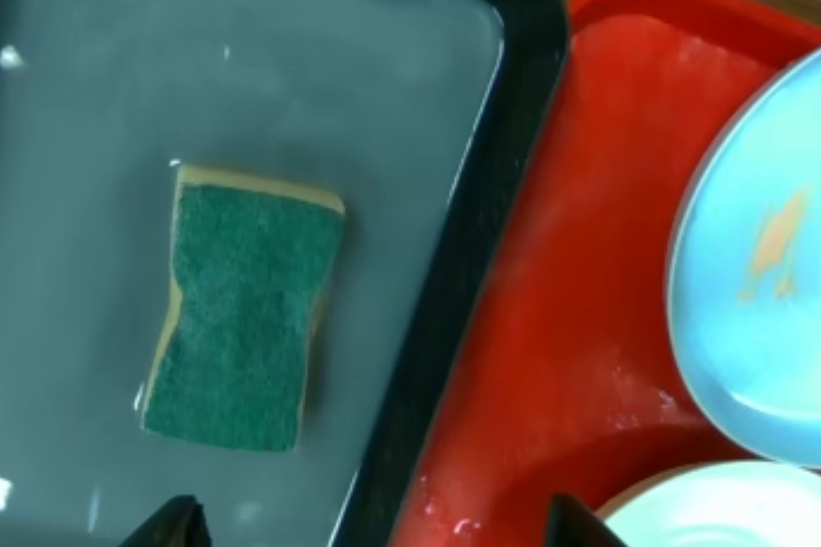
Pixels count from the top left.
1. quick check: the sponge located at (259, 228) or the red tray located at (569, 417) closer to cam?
sponge
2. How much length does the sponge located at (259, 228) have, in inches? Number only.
3.7
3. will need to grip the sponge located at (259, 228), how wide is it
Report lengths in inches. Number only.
1.9
